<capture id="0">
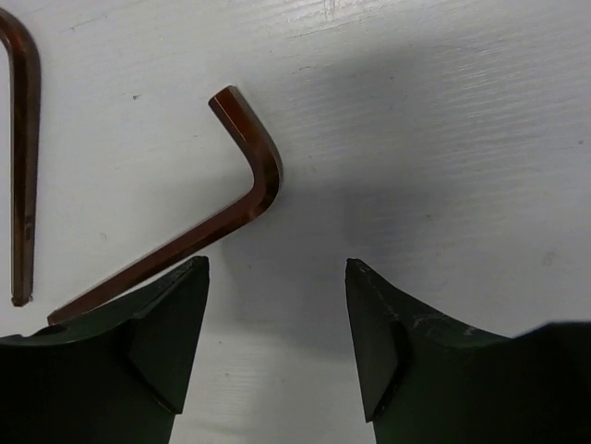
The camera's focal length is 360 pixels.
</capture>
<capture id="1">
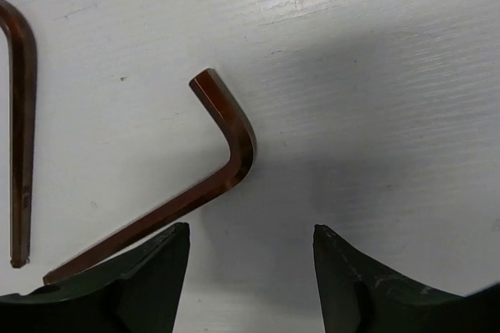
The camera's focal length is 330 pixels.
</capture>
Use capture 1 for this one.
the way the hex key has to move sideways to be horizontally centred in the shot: right.
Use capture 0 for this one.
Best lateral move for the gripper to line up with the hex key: left.
